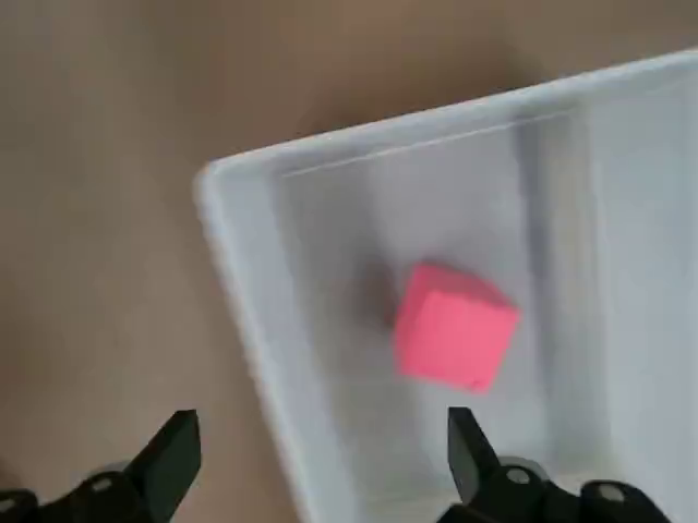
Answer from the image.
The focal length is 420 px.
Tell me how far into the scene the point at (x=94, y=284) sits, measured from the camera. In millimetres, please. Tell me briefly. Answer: Close to 326 millimetres.
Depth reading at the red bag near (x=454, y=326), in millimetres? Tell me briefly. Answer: It's 259 millimetres away.
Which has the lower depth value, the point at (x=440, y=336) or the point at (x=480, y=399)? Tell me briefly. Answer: The nearer one is the point at (x=440, y=336).
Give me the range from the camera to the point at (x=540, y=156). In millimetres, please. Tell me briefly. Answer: The point at (x=540, y=156) sits about 294 millimetres away.
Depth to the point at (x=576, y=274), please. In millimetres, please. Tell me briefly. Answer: It's 316 millimetres away.
